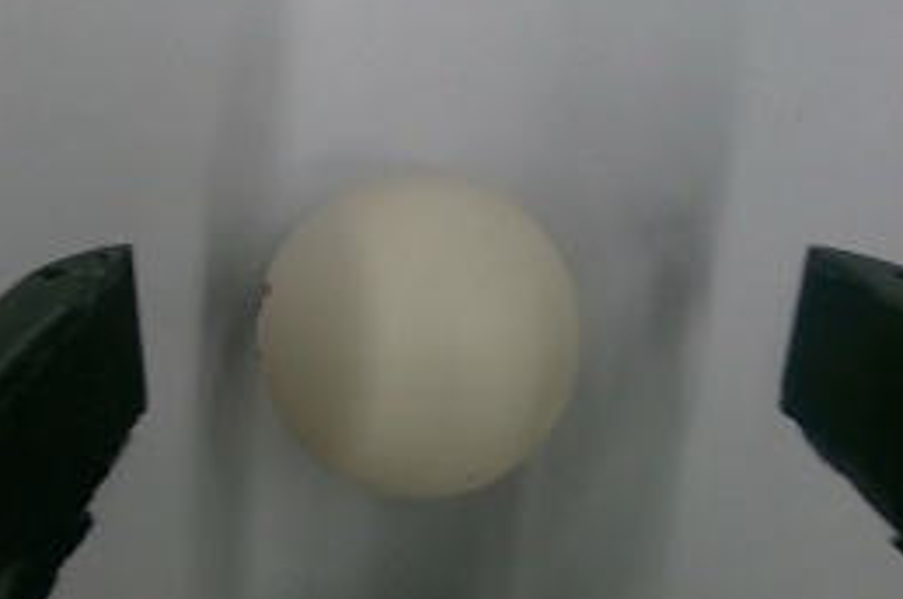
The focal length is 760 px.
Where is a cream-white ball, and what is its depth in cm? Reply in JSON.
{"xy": [420, 336], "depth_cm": 8.3}
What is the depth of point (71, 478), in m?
0.07
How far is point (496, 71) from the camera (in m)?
0.12
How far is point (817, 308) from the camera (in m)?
0.09
